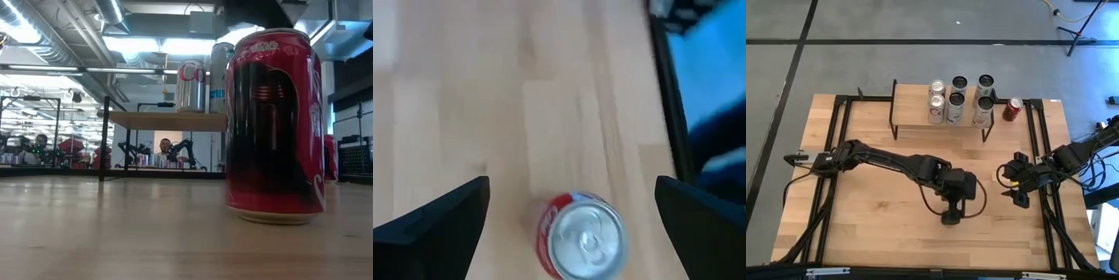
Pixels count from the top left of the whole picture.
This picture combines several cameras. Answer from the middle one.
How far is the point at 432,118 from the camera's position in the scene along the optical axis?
0.27m

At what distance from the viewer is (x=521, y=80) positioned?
302 millimetres

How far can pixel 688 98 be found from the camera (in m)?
0.35

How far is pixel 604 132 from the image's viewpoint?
314mm

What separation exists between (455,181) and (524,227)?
89mm

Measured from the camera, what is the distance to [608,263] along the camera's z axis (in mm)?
165

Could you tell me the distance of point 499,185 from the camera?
27.1 centimetres

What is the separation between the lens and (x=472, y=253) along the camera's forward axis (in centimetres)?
9.0

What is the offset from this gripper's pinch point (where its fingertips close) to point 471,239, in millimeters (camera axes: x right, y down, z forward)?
(-35, 15, -23)

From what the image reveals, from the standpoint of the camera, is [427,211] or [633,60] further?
[633,60]

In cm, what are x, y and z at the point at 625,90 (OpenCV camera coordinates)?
(8.5, -6.4, 33.4)

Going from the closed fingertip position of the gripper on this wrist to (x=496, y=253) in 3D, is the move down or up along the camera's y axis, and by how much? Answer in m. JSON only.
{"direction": "down", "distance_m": 0.097}

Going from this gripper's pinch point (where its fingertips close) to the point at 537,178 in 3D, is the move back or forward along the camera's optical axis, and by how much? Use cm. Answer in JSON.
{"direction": "forward", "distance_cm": 17.3}

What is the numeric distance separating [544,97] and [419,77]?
0.14 meters

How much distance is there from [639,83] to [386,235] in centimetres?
33.5

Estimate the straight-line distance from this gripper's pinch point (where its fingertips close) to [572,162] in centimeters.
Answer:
18.6

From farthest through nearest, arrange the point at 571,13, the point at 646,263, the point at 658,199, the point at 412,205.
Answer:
1. the point at 571,13
2. the point at 646,263
3. the point at 412,205
4. the point at 658,199

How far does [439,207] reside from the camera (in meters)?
0.07

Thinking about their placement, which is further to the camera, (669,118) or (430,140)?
(669,118)

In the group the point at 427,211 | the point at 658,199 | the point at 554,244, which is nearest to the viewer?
the point at 427,211

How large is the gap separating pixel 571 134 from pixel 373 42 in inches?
9.76

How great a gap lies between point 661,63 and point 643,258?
25.3 centimetres

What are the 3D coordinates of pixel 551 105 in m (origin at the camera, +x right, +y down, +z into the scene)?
(-0.010, -0.042, 0.305)

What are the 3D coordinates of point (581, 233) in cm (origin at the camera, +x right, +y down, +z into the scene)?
(1.4, 6.1, 16.4)

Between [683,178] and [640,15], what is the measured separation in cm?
23.5

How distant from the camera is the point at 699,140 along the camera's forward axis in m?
0.34
